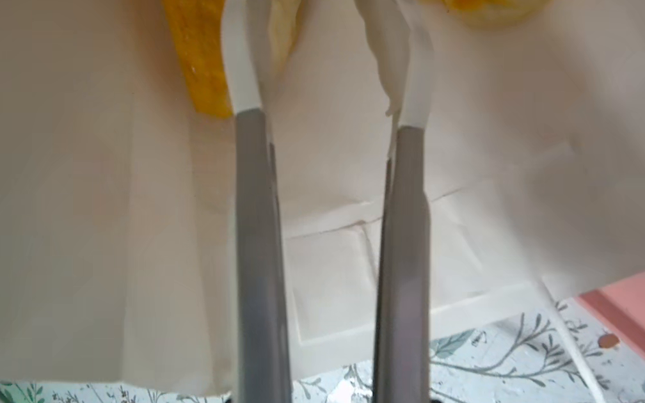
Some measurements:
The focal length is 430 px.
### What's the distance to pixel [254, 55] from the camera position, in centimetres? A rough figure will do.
Around 9 centimetres.

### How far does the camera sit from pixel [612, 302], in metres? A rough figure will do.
Around 0.20 metres.

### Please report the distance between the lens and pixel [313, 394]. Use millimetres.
Around 259 millimetres.

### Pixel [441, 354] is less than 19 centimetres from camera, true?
No.

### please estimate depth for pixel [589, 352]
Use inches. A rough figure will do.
Around 8 inches.

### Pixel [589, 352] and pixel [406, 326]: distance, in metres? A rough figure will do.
Around 0.18 metres.

